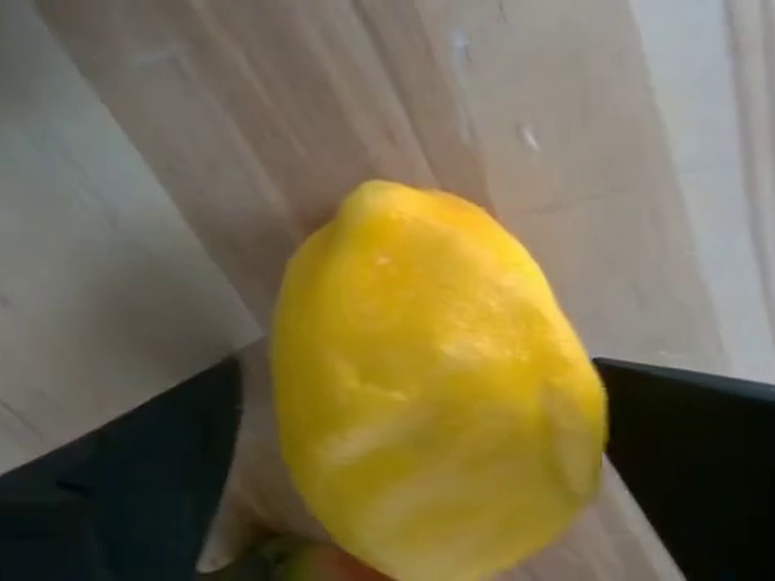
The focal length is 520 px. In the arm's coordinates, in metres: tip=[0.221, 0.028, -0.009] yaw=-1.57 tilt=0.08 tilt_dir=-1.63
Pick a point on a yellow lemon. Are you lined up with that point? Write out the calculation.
Yellow lemon: at (430, 372)
Spot straight below the gripper: (418, 380)
Error right in the image ≈ -0.005 m, ignoring height (the point only appears right of the landing spot because of the viewpoint)
Error up in the image ≈ 0.019 m
Image right, in the arm's axes = (cos(yaw), sin(yaw)) = (cos(-1.57), sin(-1.57)) = (0.001, -1.000)
Image up, in the arm's axes = (-sin(yaw), cos(yaw)) = (1.000, 0.001)
Move = error right × image right + error up × image up = -0.005 × (0.001, -1.000) + 0.019 × (1.000, 0.001) = (0.019, 0.005) m
Target = tip + move = (0.221, 0.028) + (0.019, 0.005) = (0.240, 0.033) m
Distance to move = √(0.019² + 0.005²) = 0.01965 m
Lined up (within 0.02 m)? 0.01965 < 0.02, so yes
